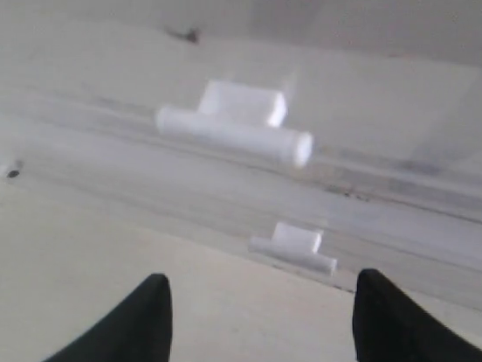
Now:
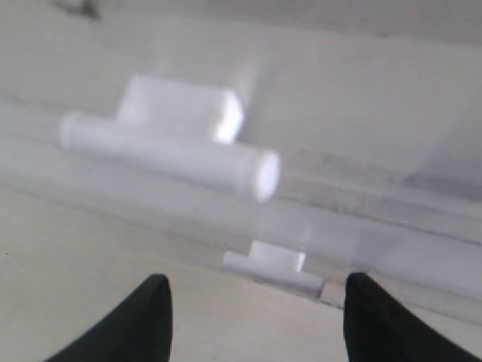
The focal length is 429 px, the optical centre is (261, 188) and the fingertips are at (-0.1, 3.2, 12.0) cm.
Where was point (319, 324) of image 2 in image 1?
[330, 305]
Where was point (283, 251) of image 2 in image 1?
[303, 232]
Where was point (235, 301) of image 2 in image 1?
[256, 283]
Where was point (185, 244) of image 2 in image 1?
[216, 233]
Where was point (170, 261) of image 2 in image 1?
[202, 247]
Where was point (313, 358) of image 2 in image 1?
[323, 334]
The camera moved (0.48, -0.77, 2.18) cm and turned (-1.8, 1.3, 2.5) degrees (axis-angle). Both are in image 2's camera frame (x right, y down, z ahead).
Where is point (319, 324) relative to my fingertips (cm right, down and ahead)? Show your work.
In image 1: (330, 305)
Lens distortion: small
With the camera's turn undone = (330, 305) rotated by (1.8, -1.3, -2.5) degrees = (324, 287)
Parallax in y = 287 - 324 = -37 px
Pixels from centre = 287 - 188 = 99 px
Depth = (focal length * move down - pixels from centre * move ahead) / parallax = (429 * (-0.77) - 99 * 2.18) / (-37) = (-330.33 - 215.82) / (-37) = -546.15 / (-37) = 14.8 cm
Right of the camera = (x - centre x) * depth / focal length = (319 - 261) * 14.8 / 429 = 2.0 cm
Down from the camera = (y - centre y) * depth / focal length = (324 - 188) * 14.8 / 429 = 4.7 cm
Offset = (right, down, depth) - fingertips = (2.0, 4.7, 14.8) - (-0.1, 3.2, 12.0) = (2.1, 1.5, 2.8) cm
Between the fingers? no
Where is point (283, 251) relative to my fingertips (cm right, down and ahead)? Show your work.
In image 1: (303, 232)
Lens distortion: small
With the camera's turn undone = (303, 232) rotated by (1.8, -1.3, -2.5) degrees = (295, 217)
Parallax in y = 217 - 251 = -34 px
Pixels from centre = 217 - 188 = 29 px
Depth = (focal length * move down - pixels from centre * move ahead) / parallax = (429 * (-0.77) - 29 * 2.18) / (-34) = (-330.33 - 63.22) / (-34) = -393.55 / (-34) = 11.6 cm
Right of the camera = (x - centre x) * depth / focal length = (283 - 261) * 11.6 / 429 = 0.6 cm
Down from the camera = (y - centre y) * depth / focal length = (251 - 188) * 11.6 / 429 = 1.7 cm
Offset = (right, down, depth) - fingertips = (0.6, 1.7, 11.6) - (-0.1, 3.2, 12.0) = (0.7, -1.5, -0.4) cm
Between the fingers? maybe
